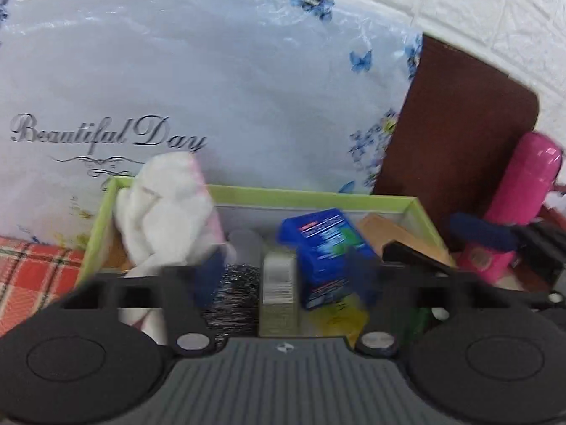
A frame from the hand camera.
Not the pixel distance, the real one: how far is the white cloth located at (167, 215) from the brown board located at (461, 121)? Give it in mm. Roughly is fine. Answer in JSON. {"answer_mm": 267}
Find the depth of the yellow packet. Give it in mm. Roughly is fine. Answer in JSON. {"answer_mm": 226}
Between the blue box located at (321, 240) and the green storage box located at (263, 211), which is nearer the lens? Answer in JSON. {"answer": "blue box"}
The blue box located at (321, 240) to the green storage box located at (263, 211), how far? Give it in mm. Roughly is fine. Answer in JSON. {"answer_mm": 73}
